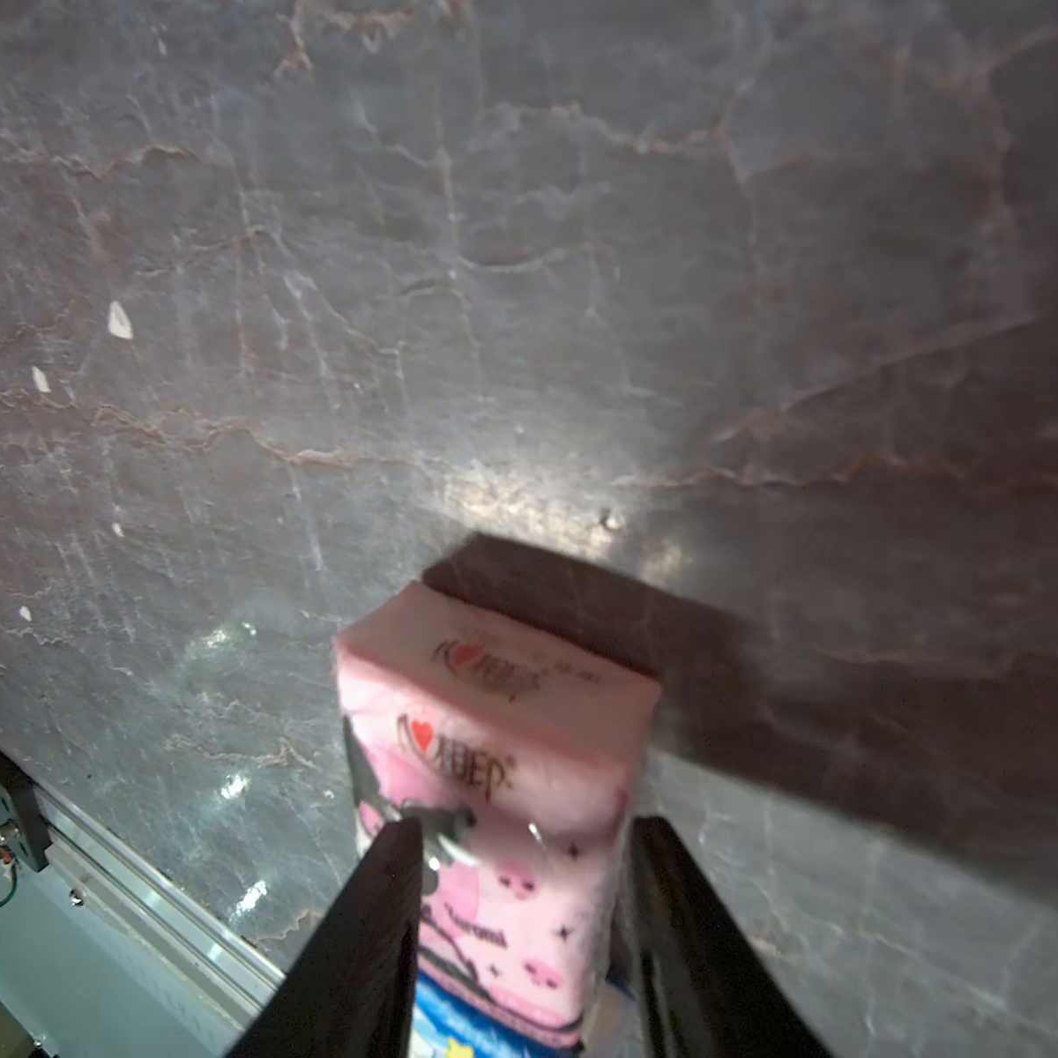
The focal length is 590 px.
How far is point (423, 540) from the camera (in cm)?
11.9
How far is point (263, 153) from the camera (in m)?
0.105
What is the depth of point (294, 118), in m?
0.100
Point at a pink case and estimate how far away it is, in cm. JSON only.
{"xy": [495, 725], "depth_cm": 9.1}
